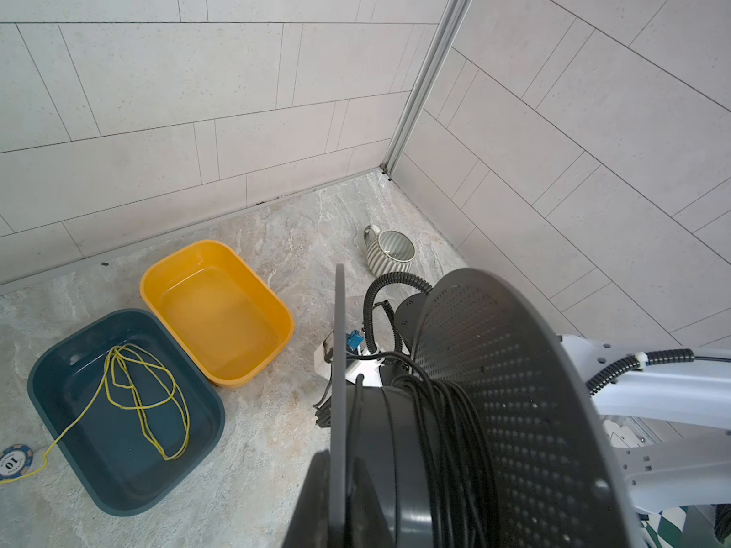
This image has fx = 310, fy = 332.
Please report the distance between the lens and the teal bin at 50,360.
About 35.9 centimeters
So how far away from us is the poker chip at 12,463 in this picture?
About 32.8 centimeters
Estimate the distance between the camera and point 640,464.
About 40.6 centimeters
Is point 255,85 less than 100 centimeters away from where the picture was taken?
Yes
